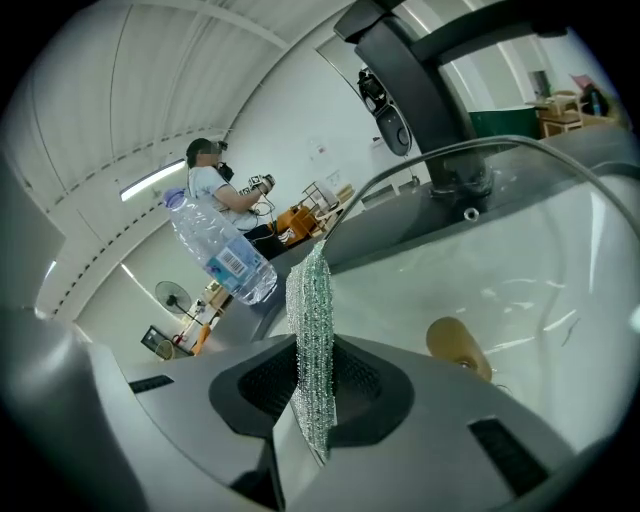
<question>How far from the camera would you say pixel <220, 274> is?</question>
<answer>17.1 cm.</answer>
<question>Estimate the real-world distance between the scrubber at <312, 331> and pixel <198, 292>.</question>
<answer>About 405.7 cm, straight-line.</answer>
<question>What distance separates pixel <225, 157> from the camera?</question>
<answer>256.8 cm from the camera.</answer>
